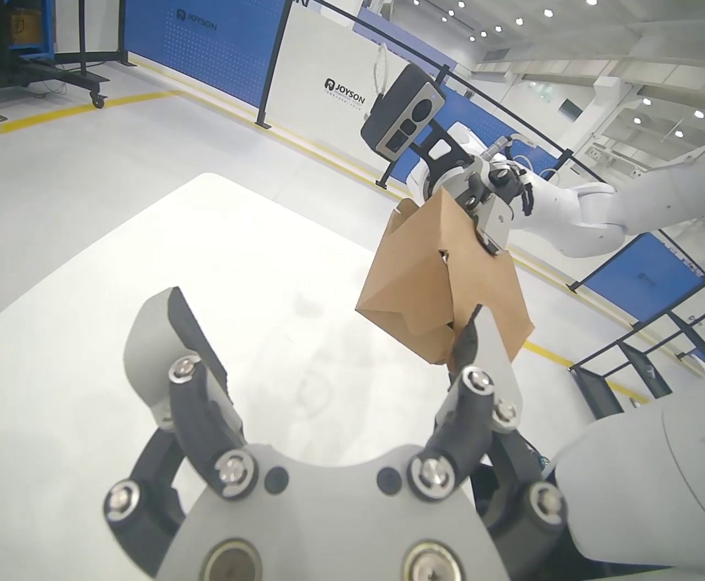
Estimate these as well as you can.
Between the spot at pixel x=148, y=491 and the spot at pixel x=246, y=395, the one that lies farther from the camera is the spot at pixel x=246, y=395.
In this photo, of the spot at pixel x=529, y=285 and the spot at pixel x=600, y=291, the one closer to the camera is the spot at pixel x=529, y=285.
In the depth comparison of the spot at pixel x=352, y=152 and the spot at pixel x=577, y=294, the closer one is the spot at pixel x=352, y=152.
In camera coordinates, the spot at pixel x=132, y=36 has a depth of 228 cm.
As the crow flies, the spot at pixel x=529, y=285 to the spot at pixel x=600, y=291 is 139 cm.
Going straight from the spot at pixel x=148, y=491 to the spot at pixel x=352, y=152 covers 315 cm.
